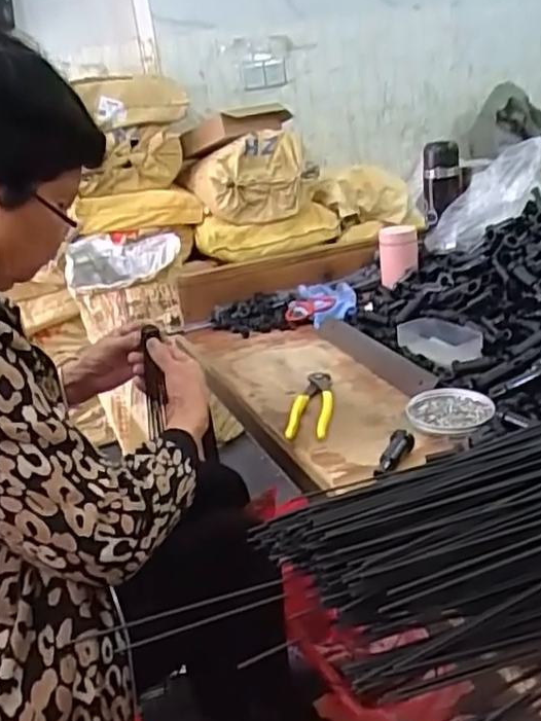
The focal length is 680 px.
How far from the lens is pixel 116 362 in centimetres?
93.6

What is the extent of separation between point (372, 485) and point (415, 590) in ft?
0.372

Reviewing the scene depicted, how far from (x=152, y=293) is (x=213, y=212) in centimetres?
43.5

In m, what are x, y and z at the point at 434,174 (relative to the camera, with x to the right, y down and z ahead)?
(0.287, -0.326, 1.208)

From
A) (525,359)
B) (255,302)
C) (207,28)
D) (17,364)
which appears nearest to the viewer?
(17,364)

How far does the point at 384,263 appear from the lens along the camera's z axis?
116.3cm

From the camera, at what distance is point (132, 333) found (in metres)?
0.917

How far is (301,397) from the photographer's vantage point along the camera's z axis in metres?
0.839

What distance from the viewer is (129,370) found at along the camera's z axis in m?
0.942

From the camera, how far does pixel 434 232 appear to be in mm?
1190

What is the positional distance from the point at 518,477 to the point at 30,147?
1.875ft

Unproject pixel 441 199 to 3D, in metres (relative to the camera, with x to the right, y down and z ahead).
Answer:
(0.310, -0.292, 1.247)

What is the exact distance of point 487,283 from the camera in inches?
36.67

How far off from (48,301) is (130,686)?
1.616 m

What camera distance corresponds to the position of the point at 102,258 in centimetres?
210.4

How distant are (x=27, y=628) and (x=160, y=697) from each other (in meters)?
0.684

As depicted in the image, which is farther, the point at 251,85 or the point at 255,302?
the point at 251,85

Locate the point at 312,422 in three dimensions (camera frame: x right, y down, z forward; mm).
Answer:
(48, 72, 796)

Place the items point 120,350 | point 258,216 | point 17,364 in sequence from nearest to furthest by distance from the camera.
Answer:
point 17,364, point 120,350, point 258,216

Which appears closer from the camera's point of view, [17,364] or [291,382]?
[17,364]

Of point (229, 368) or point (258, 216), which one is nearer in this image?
point (229, 368)

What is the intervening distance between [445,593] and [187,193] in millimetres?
1786

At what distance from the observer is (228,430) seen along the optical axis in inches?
87.58
